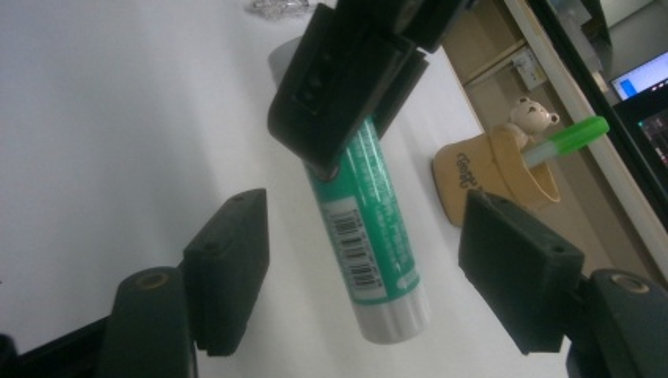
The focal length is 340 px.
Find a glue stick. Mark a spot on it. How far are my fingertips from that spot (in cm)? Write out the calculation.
Where the fingertips would meet: at (360, 215), depth ≈ 11.2 cm
Glue stick: at (371, 243), depth ≈ 10.4 cm
Ahead = object depth − fingertip depth = 10.4 − 11.2 = -0.8 cm
Right of the fingertips ≈ 0.3 cm
Down from the fingertips ≈ 0.8 cm
Straight-line distance = √(ahead² + right² + down²) = √((-0.8)² + 0.3² + 0.8²) = 1.2 cm
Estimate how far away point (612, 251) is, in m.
1.272
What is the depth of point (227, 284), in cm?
6.9
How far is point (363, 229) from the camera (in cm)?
10.4
